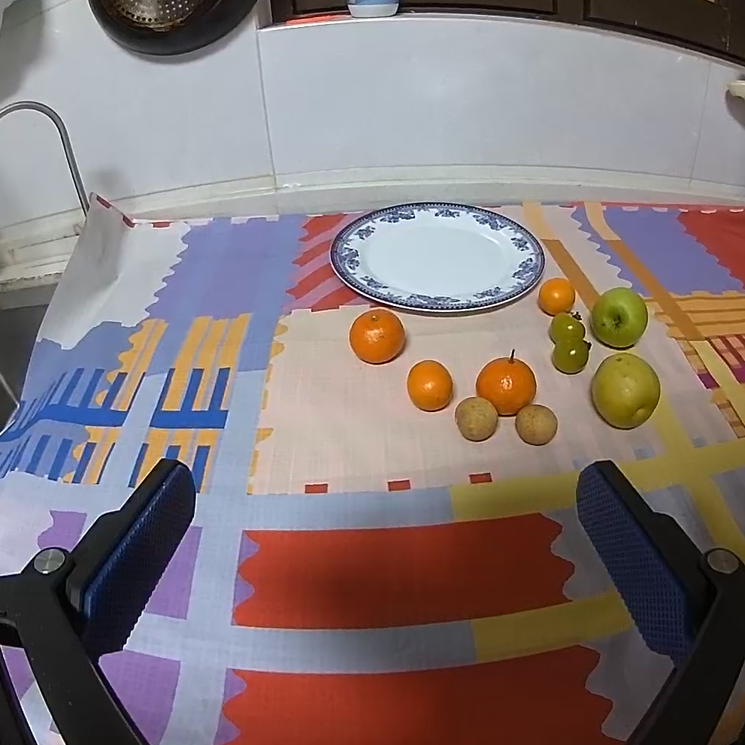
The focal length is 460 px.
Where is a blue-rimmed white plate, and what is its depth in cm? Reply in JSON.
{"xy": [434, 258], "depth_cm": 47.7}
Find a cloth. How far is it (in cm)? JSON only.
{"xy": [384, 604], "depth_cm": 21.0}
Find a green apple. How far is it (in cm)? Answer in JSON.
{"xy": [618, 315], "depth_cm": 33.8}
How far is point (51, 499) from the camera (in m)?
0.252
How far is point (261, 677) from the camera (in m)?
0.176
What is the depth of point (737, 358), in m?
0.337
